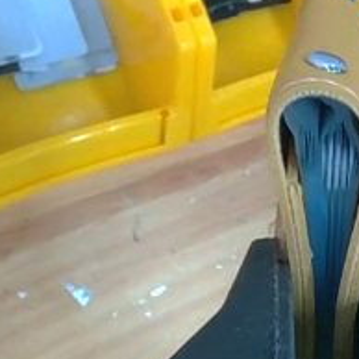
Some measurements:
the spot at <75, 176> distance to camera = 43.9 cm
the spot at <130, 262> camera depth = 44.1 cm
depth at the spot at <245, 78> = 48.1 cm
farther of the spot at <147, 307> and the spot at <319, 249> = the spot at <147, 307>
